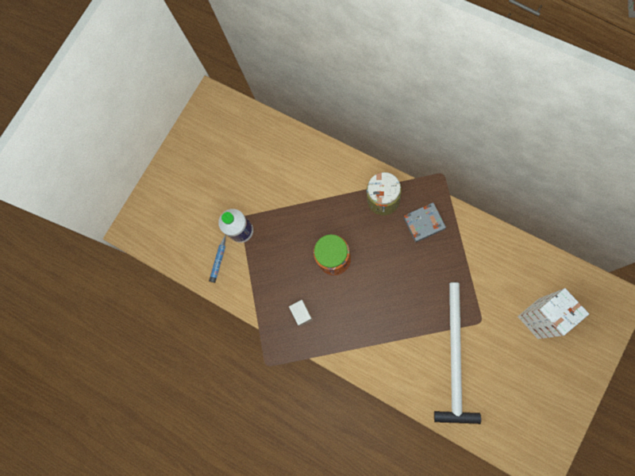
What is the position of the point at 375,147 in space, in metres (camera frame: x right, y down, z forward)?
(0.199, -0.307, 1.939)

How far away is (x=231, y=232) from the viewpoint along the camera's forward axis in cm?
145.4

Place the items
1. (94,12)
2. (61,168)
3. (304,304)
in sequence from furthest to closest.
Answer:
(304,304), (61,168), (94,12)

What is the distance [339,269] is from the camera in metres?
1.430

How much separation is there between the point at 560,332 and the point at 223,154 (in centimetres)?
98.8

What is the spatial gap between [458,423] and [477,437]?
61 mm

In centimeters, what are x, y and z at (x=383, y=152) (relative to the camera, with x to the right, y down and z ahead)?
(22.6, -29.1, 194.2)

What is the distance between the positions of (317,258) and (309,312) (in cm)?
17.4

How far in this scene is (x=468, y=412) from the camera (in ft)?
4.549

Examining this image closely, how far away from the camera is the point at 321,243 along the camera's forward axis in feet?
4.621

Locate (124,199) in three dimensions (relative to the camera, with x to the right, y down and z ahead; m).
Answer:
(-0.545, -0.109, 1.608)

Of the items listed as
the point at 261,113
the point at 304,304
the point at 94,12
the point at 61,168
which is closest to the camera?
the point at 94,12

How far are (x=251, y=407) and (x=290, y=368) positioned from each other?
0.659 ft

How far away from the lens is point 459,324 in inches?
56.37

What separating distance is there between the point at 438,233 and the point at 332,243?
0.302m

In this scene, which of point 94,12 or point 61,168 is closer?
point 94,12

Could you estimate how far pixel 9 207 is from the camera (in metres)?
2.379

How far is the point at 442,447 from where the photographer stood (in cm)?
200.7

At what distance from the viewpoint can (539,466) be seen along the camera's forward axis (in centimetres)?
136.4

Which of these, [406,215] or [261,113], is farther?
[261,113]

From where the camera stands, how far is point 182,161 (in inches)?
64.12

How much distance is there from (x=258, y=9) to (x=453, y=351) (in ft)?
3.249
